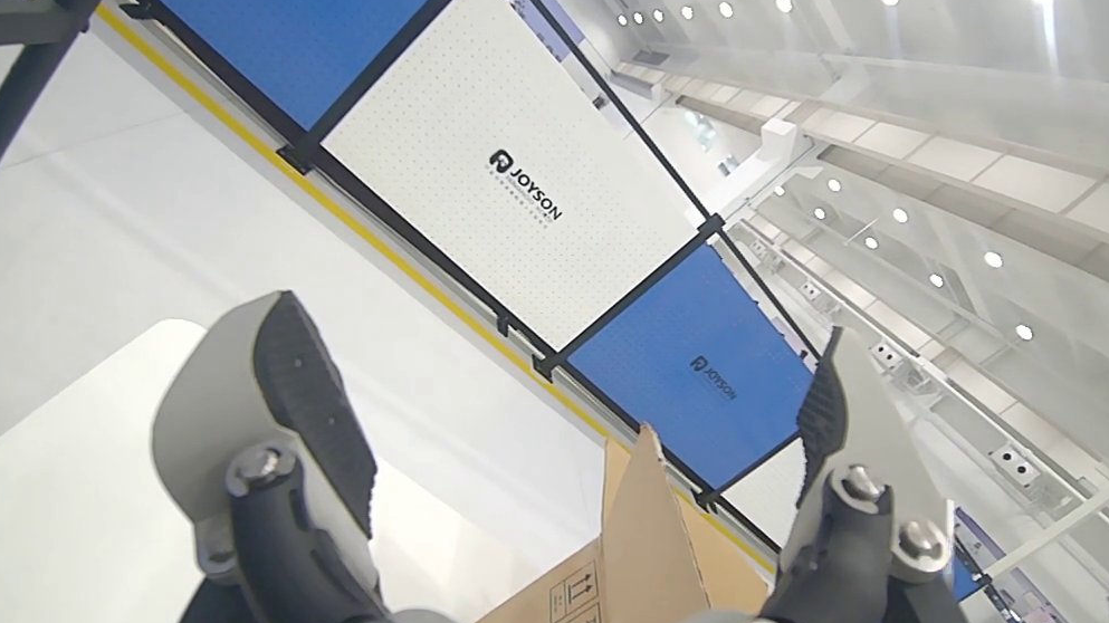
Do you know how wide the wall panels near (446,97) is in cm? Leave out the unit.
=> 91
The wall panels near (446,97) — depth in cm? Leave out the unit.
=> 210
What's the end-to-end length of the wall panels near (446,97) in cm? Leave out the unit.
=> 142
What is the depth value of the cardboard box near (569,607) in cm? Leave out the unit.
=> 40
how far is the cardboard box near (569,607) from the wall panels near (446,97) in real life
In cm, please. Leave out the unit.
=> 206
